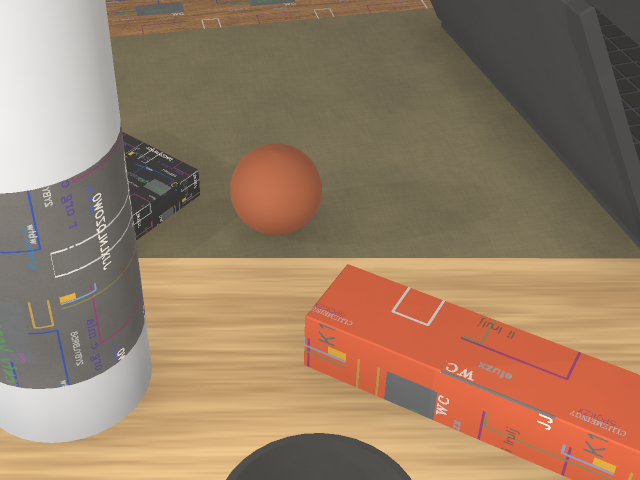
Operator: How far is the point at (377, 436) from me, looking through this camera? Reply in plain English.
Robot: The camera sees the point at (377, 436) at a depth of 50 centimetres.
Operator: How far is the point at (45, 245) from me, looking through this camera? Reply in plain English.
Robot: The camera sees the point at (45, 245) at a depth of 41 centimetres.
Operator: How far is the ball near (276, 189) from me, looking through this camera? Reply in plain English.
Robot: The camera sees the ball near (276, 189) at a depth of 57 centimetres.
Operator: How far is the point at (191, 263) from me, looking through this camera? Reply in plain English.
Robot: The camera sees the point at (191, 263) at a depth of 59 centimetres.
